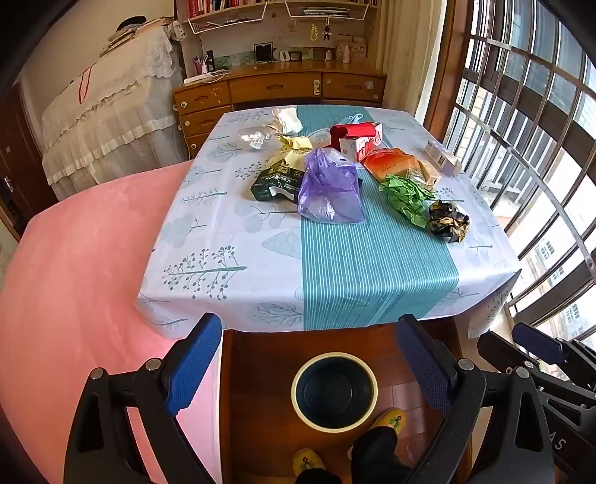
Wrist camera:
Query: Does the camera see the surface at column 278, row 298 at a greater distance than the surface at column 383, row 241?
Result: no
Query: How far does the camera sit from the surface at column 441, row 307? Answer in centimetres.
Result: 36.8
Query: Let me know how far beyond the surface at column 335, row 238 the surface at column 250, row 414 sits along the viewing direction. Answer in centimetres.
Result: 38.6
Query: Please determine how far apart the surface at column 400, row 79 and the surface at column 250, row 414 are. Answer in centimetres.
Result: 159.5
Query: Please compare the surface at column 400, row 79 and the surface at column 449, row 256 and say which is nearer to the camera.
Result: surface at column 449, row 256
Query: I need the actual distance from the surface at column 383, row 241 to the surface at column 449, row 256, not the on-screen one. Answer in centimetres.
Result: 11.7
